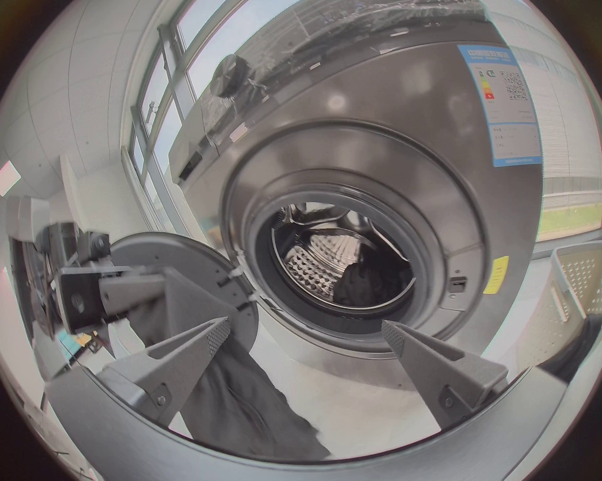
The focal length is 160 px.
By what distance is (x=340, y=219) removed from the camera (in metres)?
0.505

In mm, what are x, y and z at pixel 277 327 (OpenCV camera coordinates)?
(-72, 259, 443)

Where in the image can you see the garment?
(245, 401)

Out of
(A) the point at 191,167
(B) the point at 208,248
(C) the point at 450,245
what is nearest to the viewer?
(C) the point at 450,245

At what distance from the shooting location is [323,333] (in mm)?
342

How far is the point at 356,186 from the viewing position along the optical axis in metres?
0.163

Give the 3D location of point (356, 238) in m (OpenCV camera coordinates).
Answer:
(0.175, -0.003, 0.509)

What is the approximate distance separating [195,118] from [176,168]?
0.465 feet

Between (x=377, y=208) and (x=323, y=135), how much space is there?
0.307 feet

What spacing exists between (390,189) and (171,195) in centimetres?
275.1

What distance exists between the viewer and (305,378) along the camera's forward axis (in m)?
0.502

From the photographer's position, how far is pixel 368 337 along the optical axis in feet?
0.915

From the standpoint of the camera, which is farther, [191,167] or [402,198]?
[191,167]

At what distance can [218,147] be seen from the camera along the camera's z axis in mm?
208

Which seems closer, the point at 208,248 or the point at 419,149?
the point at 419,149

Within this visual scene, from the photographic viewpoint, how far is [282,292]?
0.376 metres

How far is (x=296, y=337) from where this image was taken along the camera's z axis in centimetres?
41.3

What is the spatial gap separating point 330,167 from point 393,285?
38.1 centimetres
